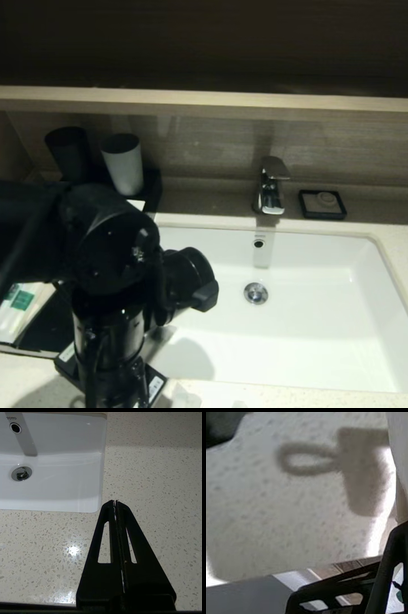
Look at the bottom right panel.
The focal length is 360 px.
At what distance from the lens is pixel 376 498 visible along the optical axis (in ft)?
0.610

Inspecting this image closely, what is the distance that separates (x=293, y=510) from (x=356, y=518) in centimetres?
3.6

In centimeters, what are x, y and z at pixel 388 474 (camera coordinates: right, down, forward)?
(3.9, -1.9, 17.1)

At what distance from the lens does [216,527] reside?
243 mm

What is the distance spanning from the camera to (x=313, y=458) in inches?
6.92

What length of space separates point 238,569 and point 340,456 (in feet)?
0.479

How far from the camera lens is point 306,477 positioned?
0.187m

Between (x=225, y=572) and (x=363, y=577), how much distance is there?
0.136 meters

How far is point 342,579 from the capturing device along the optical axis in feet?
1.232

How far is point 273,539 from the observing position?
239 millimetres

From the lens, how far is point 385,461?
6.51 inches

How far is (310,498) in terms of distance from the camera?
199 mm

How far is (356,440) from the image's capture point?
16.1cm

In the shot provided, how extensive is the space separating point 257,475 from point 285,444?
3.0 cm

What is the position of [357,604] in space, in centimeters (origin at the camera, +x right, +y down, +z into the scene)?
(5.2, 9.6, 37.1)

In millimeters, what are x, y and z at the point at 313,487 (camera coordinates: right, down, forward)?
(4, -13, 192)
